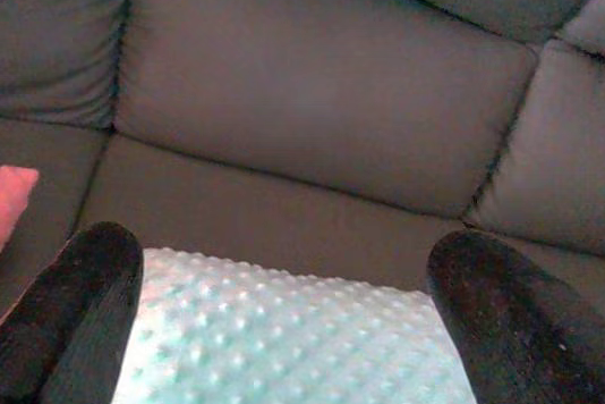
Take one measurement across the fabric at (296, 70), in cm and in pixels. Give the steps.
Actual size ~ 51.9 cm
Endpoints: (128, 27), (508, 124)
Size in the image = sqrt((508 - 128)**2 + (124 - 27)**2) = 392 px
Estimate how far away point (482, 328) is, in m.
0.080
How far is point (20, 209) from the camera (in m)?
0.369
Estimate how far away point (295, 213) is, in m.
0.565
